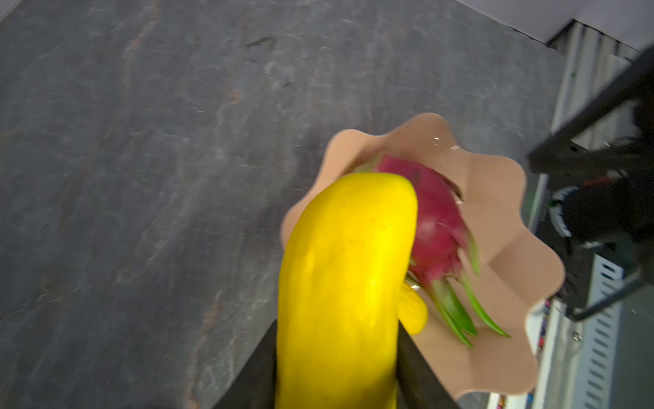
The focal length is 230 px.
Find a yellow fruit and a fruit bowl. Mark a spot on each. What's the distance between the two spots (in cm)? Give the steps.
Yellow fruit: pixel (351, 242), depth ≈ 6.8 cm
Fruit bowl: pixel (521, 276), depth ≈ 22.7 cm
Gap in the image plane ≈ 19.3 cm
Depth gap = 22.7 - 6.8 = 15.9 cm
Straight-line distance = sqrt(gap in the image plane^2 + depth gap^2) = sqrt(19.3^2 + 15.9^2) = 25.0 cm
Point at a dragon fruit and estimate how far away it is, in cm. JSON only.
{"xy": [444, 235], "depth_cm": 18.5}
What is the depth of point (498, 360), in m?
0.203
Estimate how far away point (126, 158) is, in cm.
26.4
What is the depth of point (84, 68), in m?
0.283
